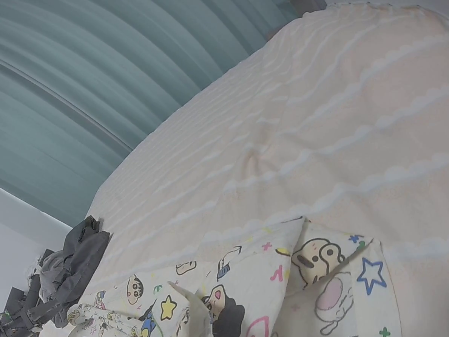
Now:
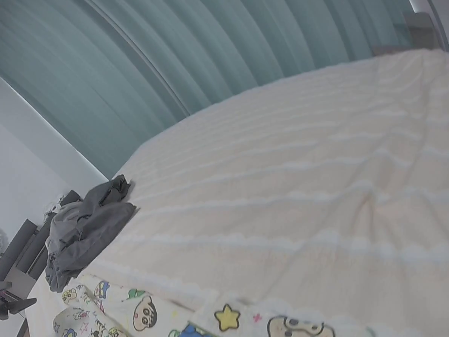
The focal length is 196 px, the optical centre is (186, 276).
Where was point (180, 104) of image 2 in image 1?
[122, 144]
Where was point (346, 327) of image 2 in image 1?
[254, 226]
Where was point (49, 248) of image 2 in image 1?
[43, 298]
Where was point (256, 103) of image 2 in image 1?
[181, 122]
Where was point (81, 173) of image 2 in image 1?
[53, 231]
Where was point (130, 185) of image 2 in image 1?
[100, 222]
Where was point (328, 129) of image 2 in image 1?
[229, 122]
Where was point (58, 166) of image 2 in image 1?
[29, 230]
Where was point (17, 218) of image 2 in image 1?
[3, 289]
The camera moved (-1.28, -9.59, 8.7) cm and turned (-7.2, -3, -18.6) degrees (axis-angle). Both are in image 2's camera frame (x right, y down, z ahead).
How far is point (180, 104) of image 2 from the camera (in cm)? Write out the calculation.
Match in image 1: (122, 144)
Lens distortion: too large to triangulate
Estimated depth ≈ 120.5 cm
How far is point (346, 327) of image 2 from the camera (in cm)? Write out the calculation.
Match in image 1: (254, 226)
Lens distortion: too large to triangulate
Estimated depth ≈ 12.3 cm
